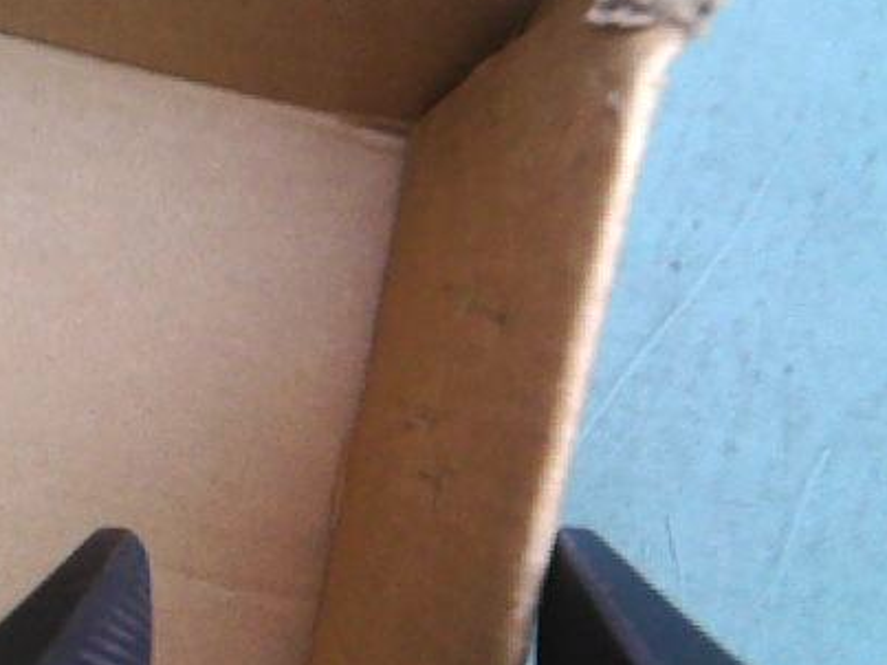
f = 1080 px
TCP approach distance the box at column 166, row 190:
4.0 in
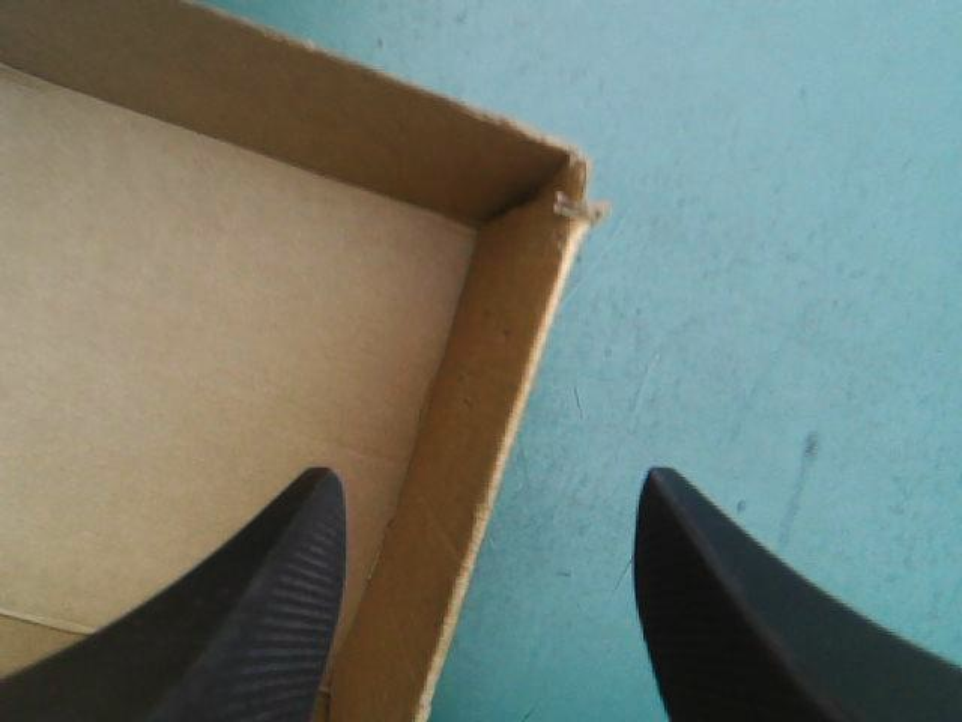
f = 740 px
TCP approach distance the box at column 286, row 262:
6.0 in
